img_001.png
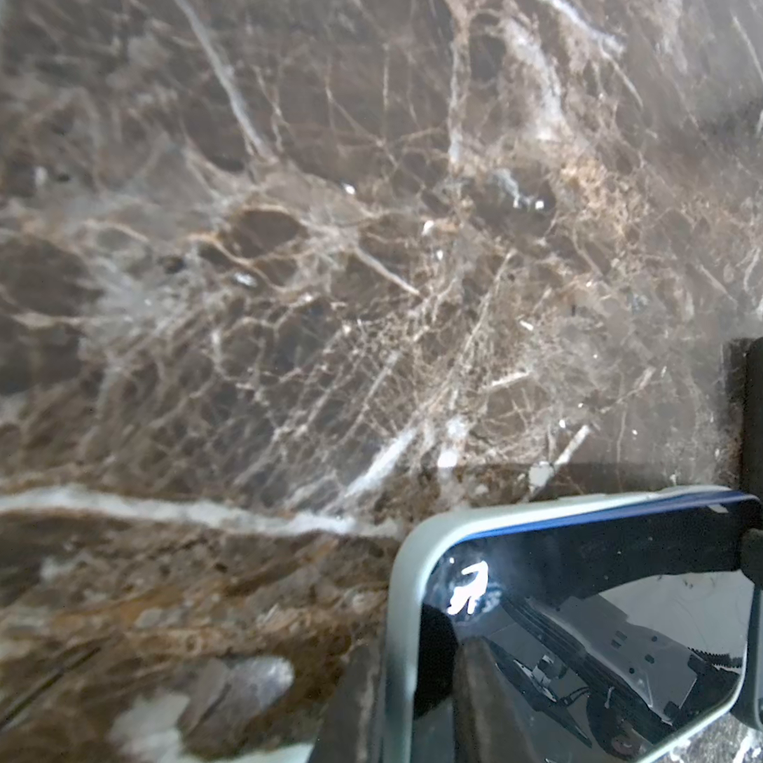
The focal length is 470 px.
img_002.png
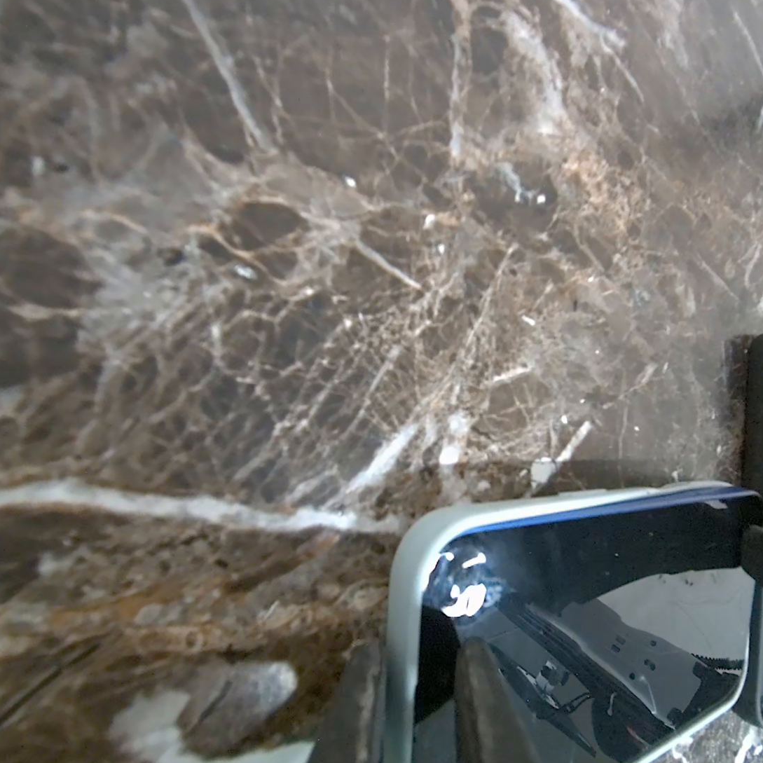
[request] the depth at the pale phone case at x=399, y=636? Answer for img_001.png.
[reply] Around 0.091 meters.
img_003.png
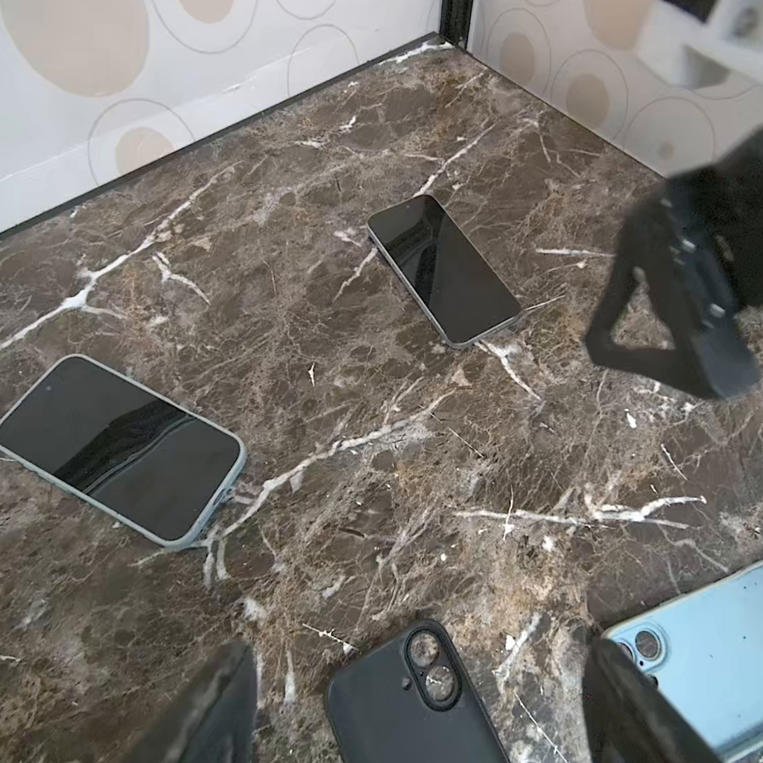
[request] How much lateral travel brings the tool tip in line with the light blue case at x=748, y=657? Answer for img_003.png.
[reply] Something like 0.196 meters to the right.
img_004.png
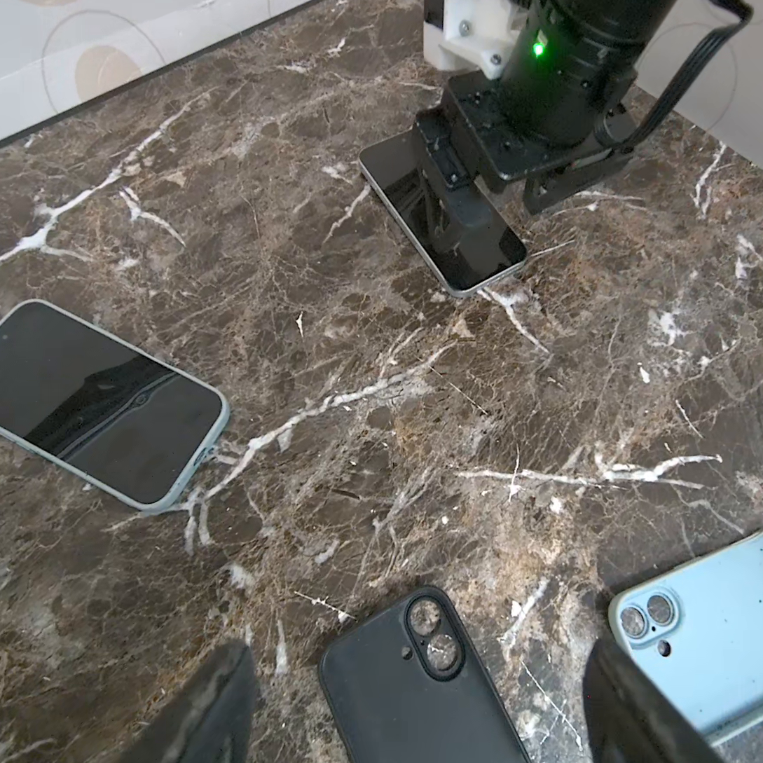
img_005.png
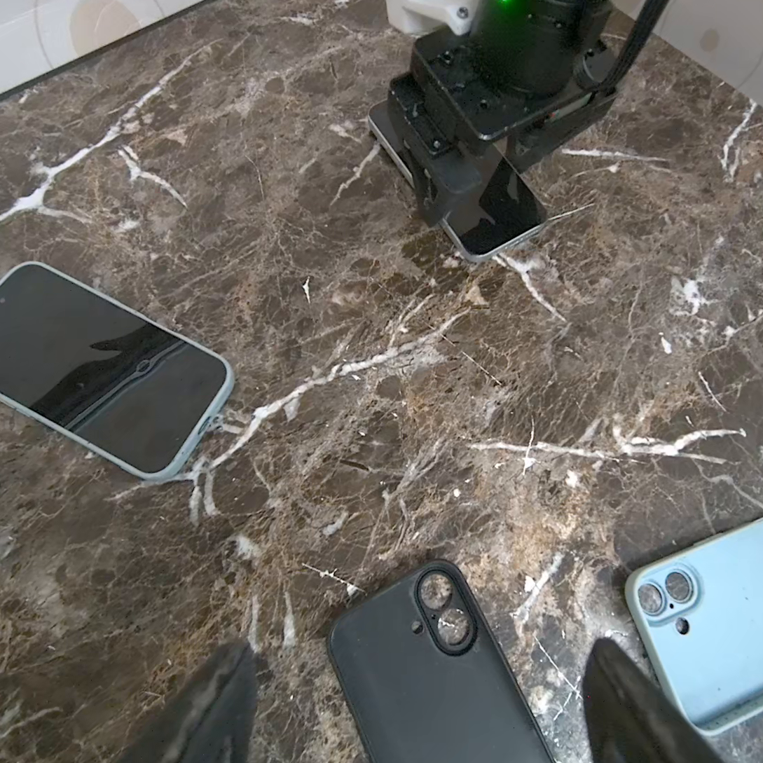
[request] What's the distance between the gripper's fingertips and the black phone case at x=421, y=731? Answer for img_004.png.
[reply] 0.166 meters away.
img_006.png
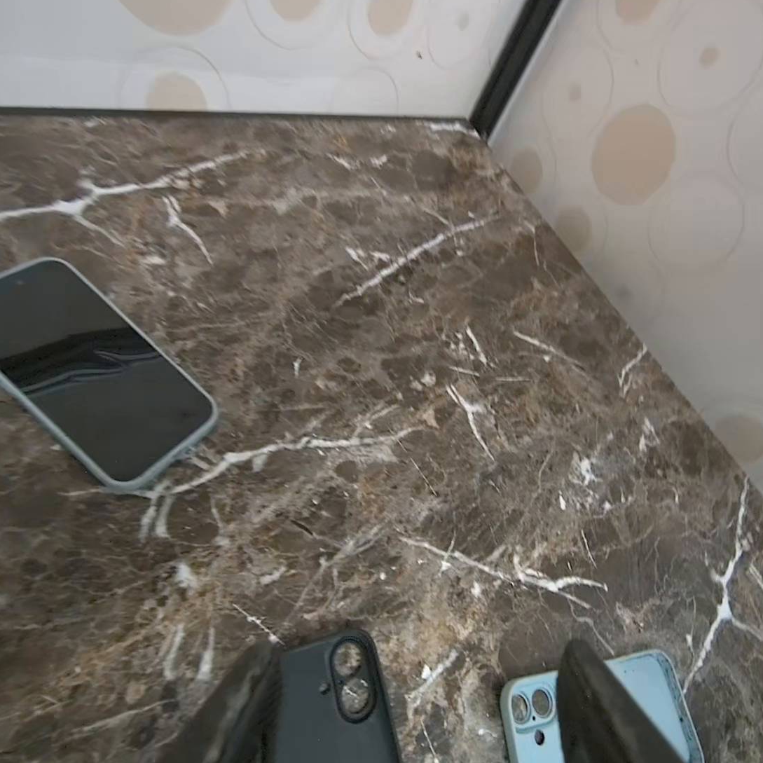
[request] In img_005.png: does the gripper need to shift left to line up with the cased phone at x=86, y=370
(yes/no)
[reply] Yes
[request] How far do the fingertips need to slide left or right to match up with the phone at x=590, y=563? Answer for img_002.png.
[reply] Roughly 0.045 meters to the right.
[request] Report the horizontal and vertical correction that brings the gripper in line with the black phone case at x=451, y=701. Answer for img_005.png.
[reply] 0.017 meters to the right and 0.133 meters down, roughly.
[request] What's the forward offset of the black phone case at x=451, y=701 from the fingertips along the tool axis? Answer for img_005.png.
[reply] Looks like 0.079 meters.
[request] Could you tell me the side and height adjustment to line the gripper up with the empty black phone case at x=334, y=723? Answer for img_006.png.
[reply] 0.043 meters to the left and 0.169 meters down, then it's aligned.
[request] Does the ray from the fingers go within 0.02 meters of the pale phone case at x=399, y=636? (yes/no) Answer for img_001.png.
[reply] Yes
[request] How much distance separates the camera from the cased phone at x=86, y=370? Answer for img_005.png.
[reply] Depth: 0.264 meters.
